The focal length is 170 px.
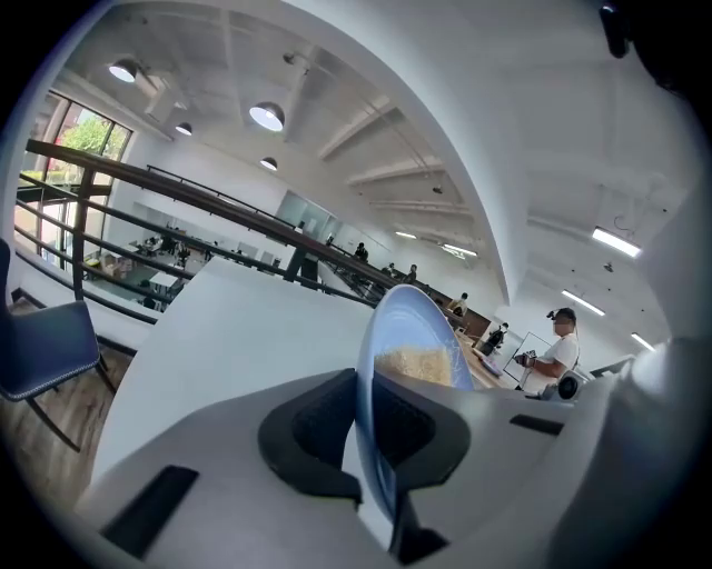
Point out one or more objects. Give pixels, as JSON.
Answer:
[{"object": "plate", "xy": [403, 321]}, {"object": "sponge", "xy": [417, 363]}]

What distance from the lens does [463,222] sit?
430.3cm

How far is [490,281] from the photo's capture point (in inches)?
180.12

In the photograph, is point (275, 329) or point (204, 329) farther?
point (275, 329)

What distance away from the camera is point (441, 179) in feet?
10.774

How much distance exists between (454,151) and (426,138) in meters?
0.251

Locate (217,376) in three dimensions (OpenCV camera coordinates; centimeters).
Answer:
(-23.6, 15.2, 22.2)

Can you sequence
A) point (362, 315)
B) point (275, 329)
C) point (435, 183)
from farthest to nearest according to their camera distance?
point (435, 183) → point (362, 315) → point (275, 329)

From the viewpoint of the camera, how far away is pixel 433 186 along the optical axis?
3749 millimetres

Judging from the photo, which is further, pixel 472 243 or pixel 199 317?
pixel 472 243

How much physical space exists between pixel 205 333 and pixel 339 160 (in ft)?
21.002

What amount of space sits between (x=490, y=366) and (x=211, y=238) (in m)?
7.759

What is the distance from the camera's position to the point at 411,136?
2647mm

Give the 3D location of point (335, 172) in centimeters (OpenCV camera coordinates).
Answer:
(-75.2, -439.7, 566.1)

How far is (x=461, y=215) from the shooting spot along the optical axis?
4.053 meters

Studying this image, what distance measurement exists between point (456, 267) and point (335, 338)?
239.35 inches

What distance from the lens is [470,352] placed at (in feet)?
5.133

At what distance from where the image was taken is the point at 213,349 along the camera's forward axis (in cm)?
26.2
